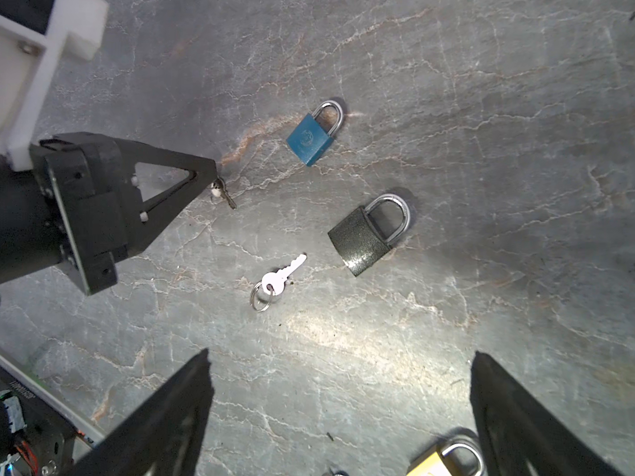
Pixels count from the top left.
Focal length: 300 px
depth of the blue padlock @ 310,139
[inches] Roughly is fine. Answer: approx. 8 in
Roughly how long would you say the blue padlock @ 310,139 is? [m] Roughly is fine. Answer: approx. 0.04 m
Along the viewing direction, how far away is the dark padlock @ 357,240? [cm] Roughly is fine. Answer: approx. 18 cm
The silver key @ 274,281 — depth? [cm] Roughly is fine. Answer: approx. 22 cm
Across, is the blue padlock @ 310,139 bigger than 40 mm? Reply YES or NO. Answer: NO
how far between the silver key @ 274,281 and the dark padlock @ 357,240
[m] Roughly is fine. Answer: approx. 0.07 m
